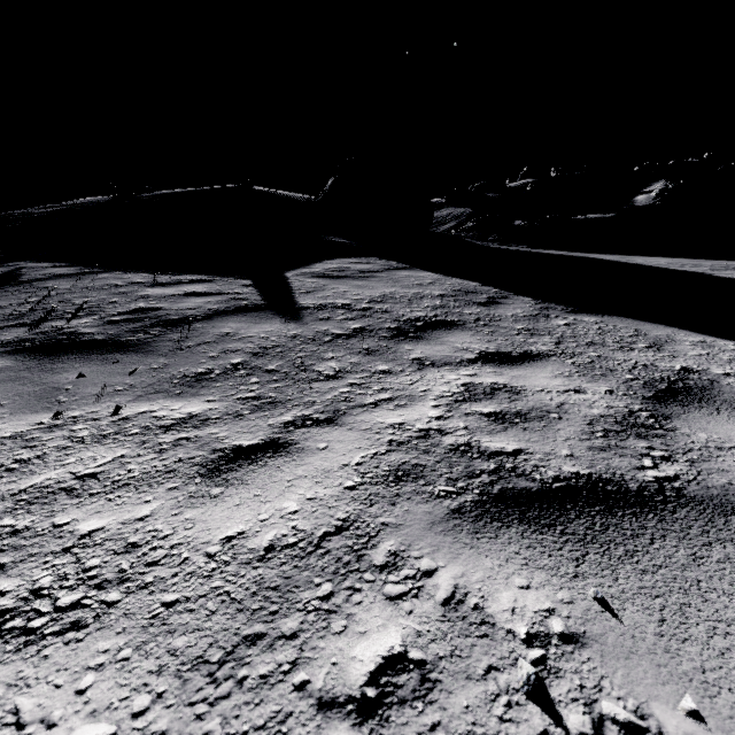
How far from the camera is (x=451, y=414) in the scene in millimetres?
2072

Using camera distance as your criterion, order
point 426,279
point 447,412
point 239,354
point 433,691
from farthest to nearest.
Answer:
point 426,279 > point 239,354 > point 447,412 > point 433,691

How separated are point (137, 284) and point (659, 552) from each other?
260 inches

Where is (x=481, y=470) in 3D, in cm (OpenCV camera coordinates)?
(48, 43, 154)

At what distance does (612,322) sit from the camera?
13.6ft

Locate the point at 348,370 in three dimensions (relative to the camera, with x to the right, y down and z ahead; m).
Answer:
(-0.15, 0.02, 2.94)

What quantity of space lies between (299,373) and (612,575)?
2.28 m

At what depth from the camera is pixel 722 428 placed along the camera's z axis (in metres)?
1.97

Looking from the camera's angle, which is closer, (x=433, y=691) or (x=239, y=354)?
(x=433, y=691)

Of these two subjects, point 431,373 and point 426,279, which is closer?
point 431,373

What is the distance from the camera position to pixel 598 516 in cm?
129

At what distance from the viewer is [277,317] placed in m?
4.14

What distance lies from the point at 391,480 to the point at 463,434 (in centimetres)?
56

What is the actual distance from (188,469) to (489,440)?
4.55ft

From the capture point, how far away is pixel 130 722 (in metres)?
0.70

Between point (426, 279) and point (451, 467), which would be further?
point (426, 279)

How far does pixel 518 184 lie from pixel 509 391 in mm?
77164

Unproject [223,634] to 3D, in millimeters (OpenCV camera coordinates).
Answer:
(-338, 625, 861)

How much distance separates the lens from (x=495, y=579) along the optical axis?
1025mm

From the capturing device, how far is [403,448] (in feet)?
5.57

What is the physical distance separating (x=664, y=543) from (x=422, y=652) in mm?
891

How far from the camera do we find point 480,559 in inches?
42.9

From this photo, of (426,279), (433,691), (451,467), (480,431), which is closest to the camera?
(433,691)
